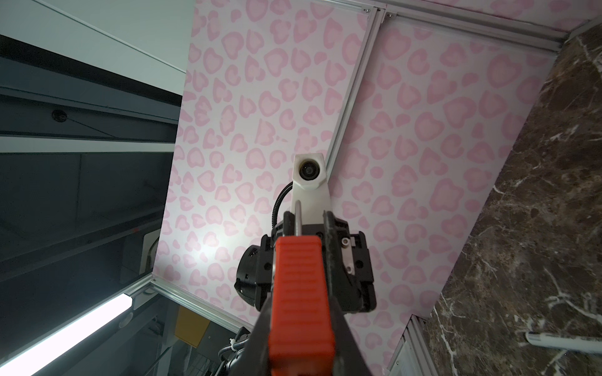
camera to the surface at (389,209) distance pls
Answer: Approximately 63.0 centimeters
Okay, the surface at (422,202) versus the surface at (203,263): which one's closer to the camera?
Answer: The surface at (422,202)
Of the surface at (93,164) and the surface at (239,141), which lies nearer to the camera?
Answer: The surface at (239,141)
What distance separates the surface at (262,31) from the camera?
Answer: Approximately 63.3 centimeters
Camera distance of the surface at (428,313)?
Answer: Approximately 64.4 centimeters
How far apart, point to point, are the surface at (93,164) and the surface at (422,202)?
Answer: Approximately 300.2 centimeters
